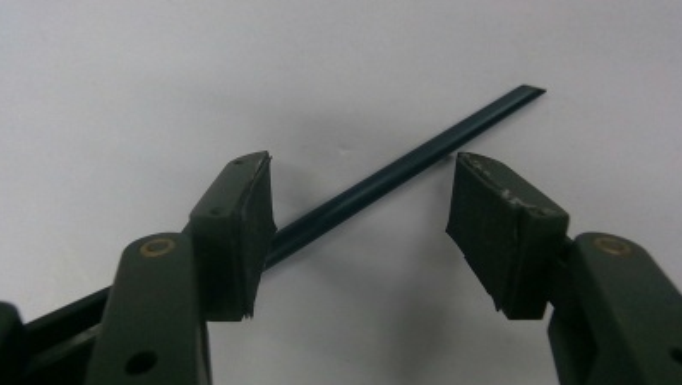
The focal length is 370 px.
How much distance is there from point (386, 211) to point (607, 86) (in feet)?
0.23

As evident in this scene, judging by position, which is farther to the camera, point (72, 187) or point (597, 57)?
point (72, 187)

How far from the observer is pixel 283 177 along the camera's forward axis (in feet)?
0.37

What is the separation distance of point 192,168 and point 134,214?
0.084 ft

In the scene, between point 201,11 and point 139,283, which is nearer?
point 139,283

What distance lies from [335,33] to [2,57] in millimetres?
105

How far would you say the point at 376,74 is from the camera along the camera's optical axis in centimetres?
10.6

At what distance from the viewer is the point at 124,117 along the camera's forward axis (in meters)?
0.12

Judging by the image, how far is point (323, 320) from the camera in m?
0.12

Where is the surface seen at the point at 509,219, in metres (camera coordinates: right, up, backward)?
(0.033, -0.005, -0.072)

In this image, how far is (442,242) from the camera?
11.1 cm

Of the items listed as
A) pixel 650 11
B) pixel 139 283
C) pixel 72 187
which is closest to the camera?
pixel 139 283

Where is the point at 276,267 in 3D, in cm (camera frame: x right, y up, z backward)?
(-2.0, -2.4, -11.8)

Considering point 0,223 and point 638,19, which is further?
point 0,223

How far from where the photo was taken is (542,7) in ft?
0.33

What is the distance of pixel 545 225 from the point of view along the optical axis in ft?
0.22

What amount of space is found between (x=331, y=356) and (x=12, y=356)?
8.6 cm

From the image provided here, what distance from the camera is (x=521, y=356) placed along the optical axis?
114 mm

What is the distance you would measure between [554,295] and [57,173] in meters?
0.14

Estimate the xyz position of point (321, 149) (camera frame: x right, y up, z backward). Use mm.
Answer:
(-6, 13, -111)

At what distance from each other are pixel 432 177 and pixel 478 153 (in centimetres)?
1.5

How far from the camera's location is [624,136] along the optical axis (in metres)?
0.10

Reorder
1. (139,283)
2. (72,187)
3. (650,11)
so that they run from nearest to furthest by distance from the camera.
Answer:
(139,283), (650,11), (72,187)
